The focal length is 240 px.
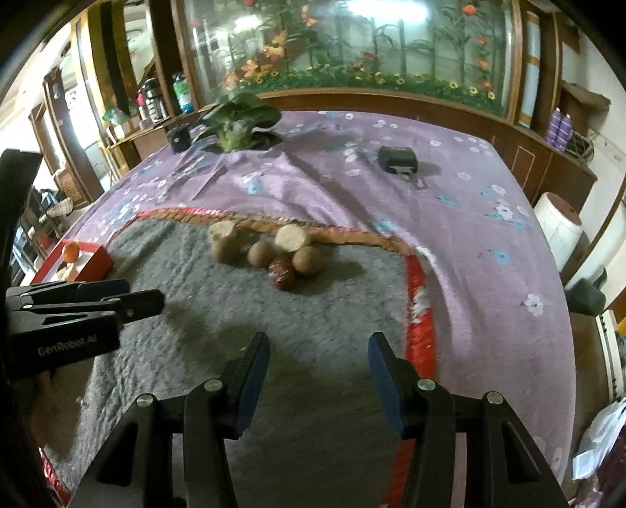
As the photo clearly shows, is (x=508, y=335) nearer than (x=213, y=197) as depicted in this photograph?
Yes

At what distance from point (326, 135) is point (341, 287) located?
13.94 inches

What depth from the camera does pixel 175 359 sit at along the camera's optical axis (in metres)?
0.150

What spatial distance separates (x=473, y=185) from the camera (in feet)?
0.861

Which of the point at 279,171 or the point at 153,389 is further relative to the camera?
the point at 279,171

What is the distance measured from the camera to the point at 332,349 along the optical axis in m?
0.148

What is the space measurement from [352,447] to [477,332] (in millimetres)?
116

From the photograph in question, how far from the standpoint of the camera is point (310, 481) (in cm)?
9.7

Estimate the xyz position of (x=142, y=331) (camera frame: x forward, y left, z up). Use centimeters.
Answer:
(16.5, 14.9, -4.6)

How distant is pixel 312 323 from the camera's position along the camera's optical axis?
16.1cm

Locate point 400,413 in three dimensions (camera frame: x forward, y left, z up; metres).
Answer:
(0.065, -0.027, -0.043)

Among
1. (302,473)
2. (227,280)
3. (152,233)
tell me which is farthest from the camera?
(152,233)

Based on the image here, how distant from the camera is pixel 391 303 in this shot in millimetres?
162

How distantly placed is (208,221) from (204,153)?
0.290 m

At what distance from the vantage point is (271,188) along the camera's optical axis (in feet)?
0.884

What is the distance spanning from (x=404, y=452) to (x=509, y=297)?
152 millimetres

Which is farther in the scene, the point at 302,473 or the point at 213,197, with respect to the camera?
the point at 213,197

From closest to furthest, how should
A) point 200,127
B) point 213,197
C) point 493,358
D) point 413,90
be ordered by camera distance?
point 493,358 → point 213,197 → point 200,127 → point 413,90

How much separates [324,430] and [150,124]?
200.2 cm

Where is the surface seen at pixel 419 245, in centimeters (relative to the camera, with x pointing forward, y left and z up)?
(19.8, -9.2, 2.9)

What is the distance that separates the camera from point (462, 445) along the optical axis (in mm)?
99

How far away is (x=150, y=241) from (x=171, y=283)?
84 millimetres

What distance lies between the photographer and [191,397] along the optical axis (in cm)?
6.2
